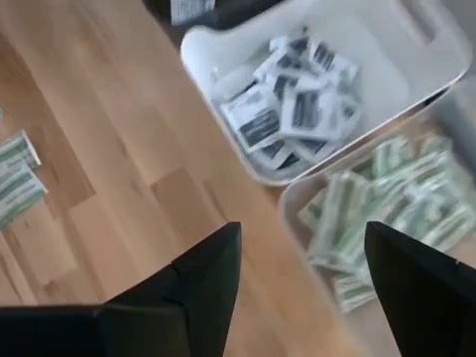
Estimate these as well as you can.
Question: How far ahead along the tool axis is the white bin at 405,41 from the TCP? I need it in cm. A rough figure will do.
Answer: Around 22 centimetres to go.

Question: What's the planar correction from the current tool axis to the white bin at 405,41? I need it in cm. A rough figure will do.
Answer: Go 11 centimetres right and 7 centimetres up.

